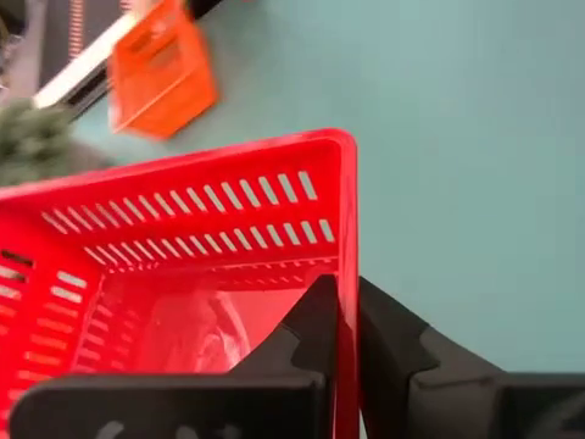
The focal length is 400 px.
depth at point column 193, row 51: 42.4 cm
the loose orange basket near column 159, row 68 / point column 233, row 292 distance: 43.1 cm
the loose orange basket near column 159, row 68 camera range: 51.3 cm
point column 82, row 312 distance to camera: 18.9 cm
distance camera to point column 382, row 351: 6.9 cm
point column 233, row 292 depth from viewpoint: 17.6 cm
